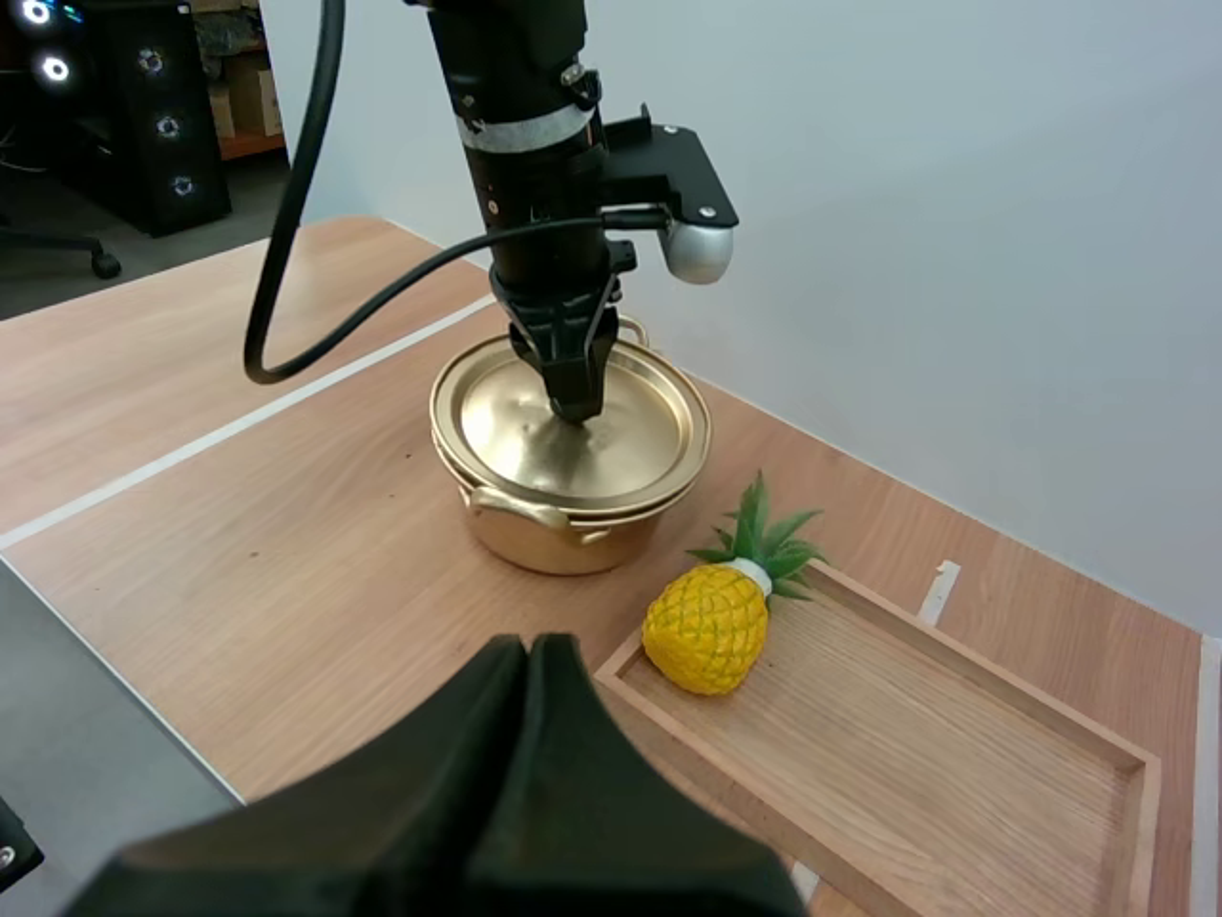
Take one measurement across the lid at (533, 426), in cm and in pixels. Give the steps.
Physical size ≈ 16.5 cm
Edges: (433, 423), (708, 432)
Apparent size = √((708 − 433)² + (432 − 423)²) = 275 px
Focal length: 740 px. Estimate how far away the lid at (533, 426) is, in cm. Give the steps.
Depth = focal length × physical size ÷ apparent size = 740 × 16.5 ÷ 275 = 44.4 cm
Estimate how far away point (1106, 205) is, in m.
0.41
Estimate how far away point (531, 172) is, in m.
0.31
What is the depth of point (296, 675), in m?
0.38
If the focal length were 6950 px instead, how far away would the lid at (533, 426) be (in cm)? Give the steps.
Depth = focal length × physical size ÷ apparent size = 6950 × 16.5 ÷ 275 = 417.0 cm
